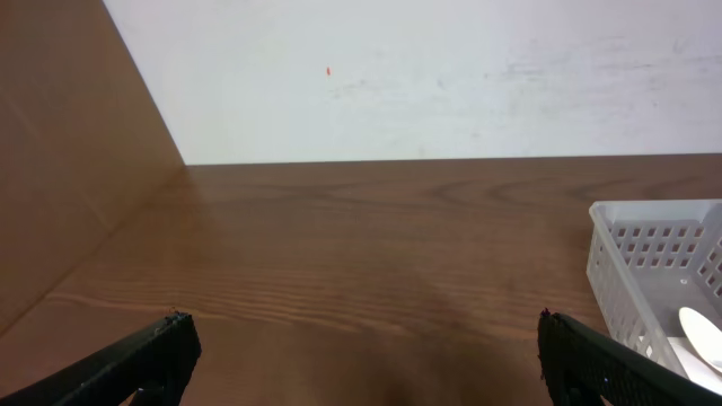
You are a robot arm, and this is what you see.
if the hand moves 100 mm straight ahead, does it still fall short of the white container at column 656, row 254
yes

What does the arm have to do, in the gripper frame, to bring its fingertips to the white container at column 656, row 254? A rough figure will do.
310 mm to the right, 145 mm down and 252 mm forward

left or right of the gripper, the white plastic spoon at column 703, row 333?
right

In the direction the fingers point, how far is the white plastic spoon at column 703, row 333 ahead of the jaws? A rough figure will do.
approximately 171 mm

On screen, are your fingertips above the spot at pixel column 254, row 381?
yes

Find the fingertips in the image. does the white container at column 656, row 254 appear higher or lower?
higher

